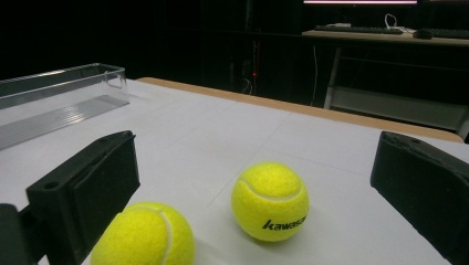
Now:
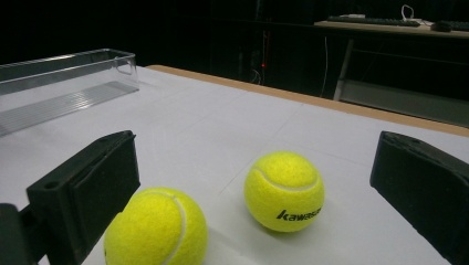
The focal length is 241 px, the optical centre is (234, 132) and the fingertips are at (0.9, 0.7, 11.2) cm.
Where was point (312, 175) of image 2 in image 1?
[296, 184]
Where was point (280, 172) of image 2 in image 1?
[264, 183]
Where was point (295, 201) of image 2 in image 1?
[280, 211]
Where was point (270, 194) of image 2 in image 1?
[255, 205]
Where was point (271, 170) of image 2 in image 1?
[256, 181]
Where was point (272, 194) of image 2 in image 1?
[257, 205]
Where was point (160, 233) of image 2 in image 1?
[146, 248]
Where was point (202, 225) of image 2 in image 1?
[189, 238]
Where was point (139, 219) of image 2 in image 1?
[125, 234]
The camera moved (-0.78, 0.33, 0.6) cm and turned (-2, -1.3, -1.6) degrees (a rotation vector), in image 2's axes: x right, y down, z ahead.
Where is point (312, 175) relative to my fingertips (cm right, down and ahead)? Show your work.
Same point in image 1: (296, 184)
Lens distortion: small
With the camera's turn undone = (296, 184) rotated by (2, 1.3, 1.6) degrees = (300, 177)
Parallax in x = 300 − 312 = -12 px
Pixels from centre = 300 − 234 = 66 px
Depth = (focal length × move right − pixels from centre × move ahead) ÷ parallax = (241 × (-0.78) − 66 × 0.6) ÷ (-12) = (-187.98 − 39.6) ÷ (-12) = -227.58 ÷ (-12) = 19.0 cm
Right of the camera = (x − centre x) × depth ÷ focal length = (312 − 234) × 19.0 ÷ 241 = 6.1 cm
Down from the camera = (y − centre y) × depth ÷ focal length = (175 − 132) × 19.0 ÷ 241 = 3.4 cm
From the fingertips = (right, down, depth) − fingertips = (6.1, 3.4, 19.0) − (0.9, 0.7, 11.2) = (5.2, 2.7, 7.8) cm
If I closed now, would that point be between the fingertips? no
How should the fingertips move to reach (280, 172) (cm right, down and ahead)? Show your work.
Same point in image 1: (264, 183)
Lens distortion: small
With the camera's turn undone = (264, 183) rotated by (2, 1.3, 1.6) degrees = (268, 175)
Parallax in x = 268 − 280 = -12 px
Pixels from centre = 268 − 234 = 34 px
Depth = (focal length × move right − pixels from centre × move ahead) ÷ parallax = (241 × (-0.78) − 34 × 0.6) ÷ (-12) = (-187.98 − 20.4) ÷ (-12) = -208.38 ÷ (-12) = 17.4 cm
Right of the camera = (x − centre x) × depth ÷ focal length = (280 − 234) × 17.4 ÷ 241 = 3.3 cm
Down from the camera = (y − centre y) × depth ÷ focal length = (172 − 132) × 17.4 ÷ 241 = 2.9 cm
From the fingertips = (right, down, depth) − fingertips = (3.3, 2.9, 17.4) − (0.9, 0.7, 11.2) = (2.4, 2.2, 6.2) cm
If I closed now, would that point be between the fingertips? no
